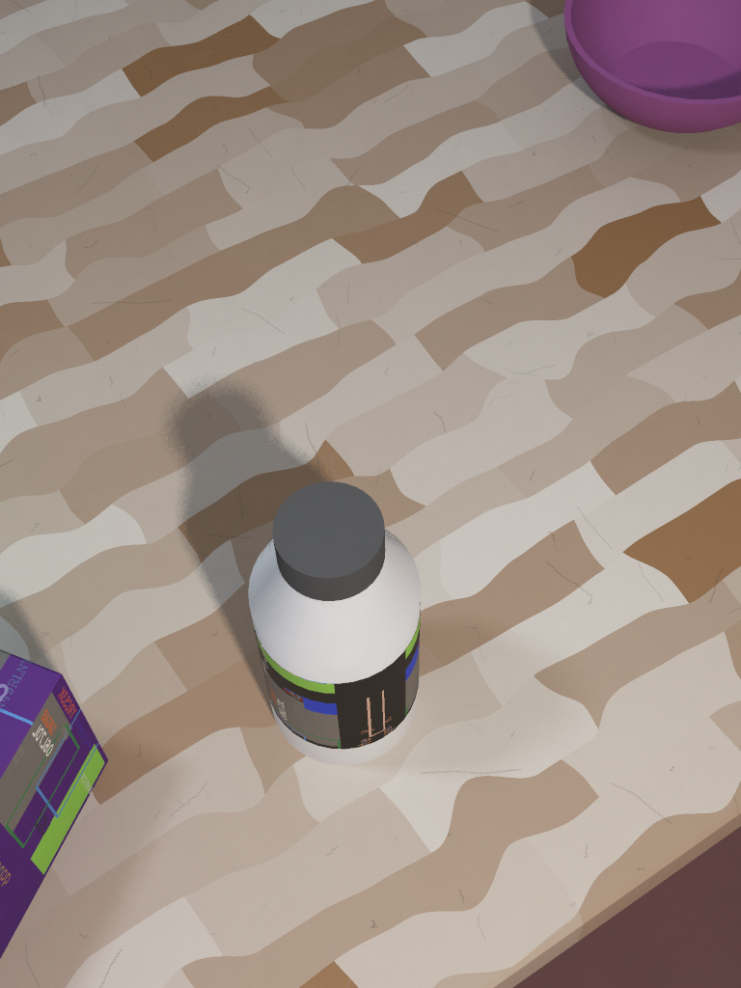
The width of the bottle is 48 millimetres.
